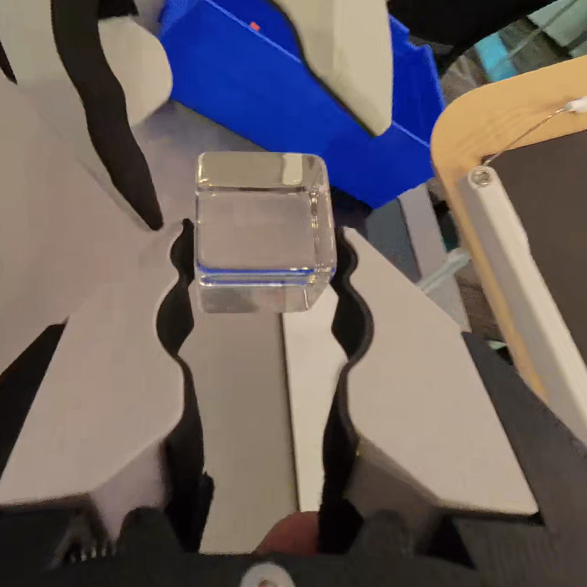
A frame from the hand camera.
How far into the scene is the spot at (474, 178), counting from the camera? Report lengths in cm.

27.2 cm

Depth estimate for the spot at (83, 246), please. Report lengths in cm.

29.6 cm

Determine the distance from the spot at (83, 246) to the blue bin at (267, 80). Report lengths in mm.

203 mm

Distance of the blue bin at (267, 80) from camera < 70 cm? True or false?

True

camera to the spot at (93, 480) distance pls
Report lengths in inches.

2.5 in

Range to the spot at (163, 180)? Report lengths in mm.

361 mm

